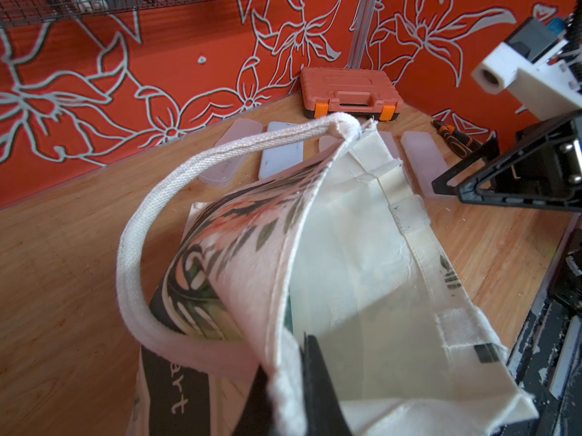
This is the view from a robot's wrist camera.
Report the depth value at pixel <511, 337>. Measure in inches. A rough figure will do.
14 inches or so.
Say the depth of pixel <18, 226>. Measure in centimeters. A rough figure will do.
Depth: 42 centimeters.
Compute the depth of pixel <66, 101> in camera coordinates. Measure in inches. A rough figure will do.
Somewhere near 17 inches.
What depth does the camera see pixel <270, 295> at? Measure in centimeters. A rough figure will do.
It's roughly 9 centimeters from the lens.
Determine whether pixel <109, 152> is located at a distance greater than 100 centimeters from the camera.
No.
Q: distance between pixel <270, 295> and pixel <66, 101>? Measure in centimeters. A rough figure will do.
56 centimeters
